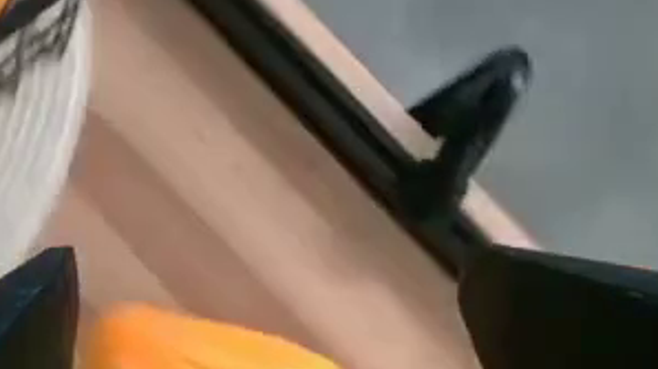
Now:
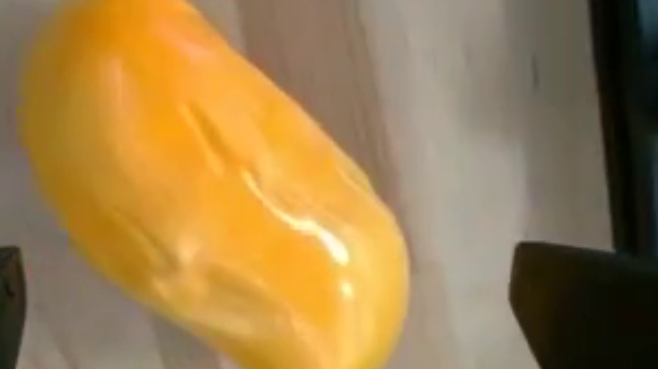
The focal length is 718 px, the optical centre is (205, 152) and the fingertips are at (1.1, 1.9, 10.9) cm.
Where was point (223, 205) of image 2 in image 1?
out of view
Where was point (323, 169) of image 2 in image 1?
[264, 350]
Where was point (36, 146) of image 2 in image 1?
out of view
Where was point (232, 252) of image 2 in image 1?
out of view
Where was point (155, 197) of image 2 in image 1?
out of view
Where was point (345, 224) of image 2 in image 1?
out of view
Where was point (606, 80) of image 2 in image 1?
[392, 215]
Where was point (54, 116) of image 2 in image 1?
out of view
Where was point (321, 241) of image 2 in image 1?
out of view
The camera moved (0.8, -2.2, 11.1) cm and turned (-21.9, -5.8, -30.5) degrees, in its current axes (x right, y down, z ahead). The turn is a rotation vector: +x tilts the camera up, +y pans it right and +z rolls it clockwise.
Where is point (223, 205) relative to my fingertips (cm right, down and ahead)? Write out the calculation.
In image 1: out of view, so can't triangulate
Depth ~ 15.0 cm
Right of the camera = (x - centre x) * depth / focal length = (223 - 205) * 15.0 / 718 = 0.4 cm
Down from the camera = (y - centre y) * depth / focal length = (205 - 152) * 15.0 / 718 = 1.1 cm
From the fingertips = (right, down, depth) - fingertips = (0.4, 1.1, 15.0) - (1.1, 1.9, 10.9) = (-0.7, -0.8, 4.1) cm
Between the fingers? no
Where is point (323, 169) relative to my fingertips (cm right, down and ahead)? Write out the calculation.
In image 1: (264, 350)
Lens distortion: small
Without the rotation = (264, 350) rotated by (21.9, 5.8, 30.5) degrees = (297, 105)
Disparity in y = 105 - 169 = -64 px
Pixels from centre = 105 - 152 = -47 px
Depth = (focal length * move down - pixels from centre * move ahead) / disparity = (718 * (-2.2) - (-47) * 11.1) / (-64) = (-1579.6 - (-521.7)) / (-64) = -1057.9 / (-64) = 16.5 cm
Right of the camera = (x - centre x) * depth / focal length = (323 - 205) * 16.5 / 718 = 2.7 cm
Down from the camera = (y - centre y) * depth / focal length = (169 - 152) * 16.5 / 718 = 0.4 cm
From the fingertips = (right, down, depth) - fingertips = (2.7, 0.4, 16.5) - (1.1, 1.9, 10.9) = (1.6, -1.5, 5.6) cm
Between the fingers? no
